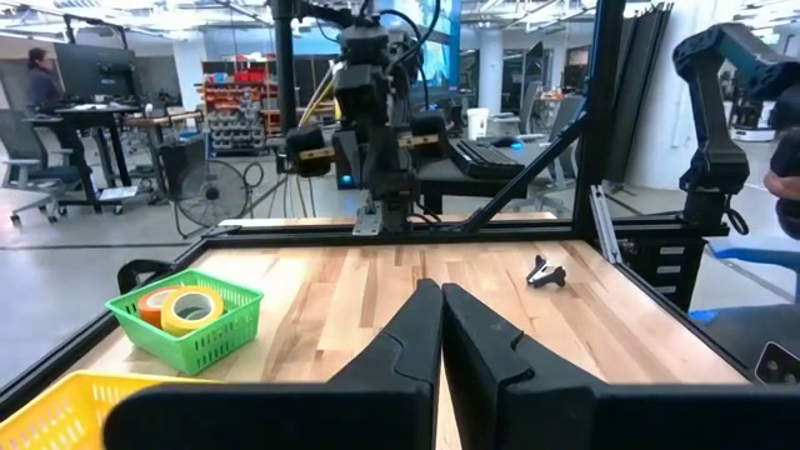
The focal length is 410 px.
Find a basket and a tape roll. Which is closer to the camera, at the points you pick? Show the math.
Basket: at (190, 351), depth ≈ 40.3 cm
Tape roll: at (193, 308), depth ≈ 45.6 cm
Comparison: 40.3 < 45.6
Closer to the camera: basket
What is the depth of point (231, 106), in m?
3.96
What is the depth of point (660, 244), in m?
0.76
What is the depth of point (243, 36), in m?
4.16
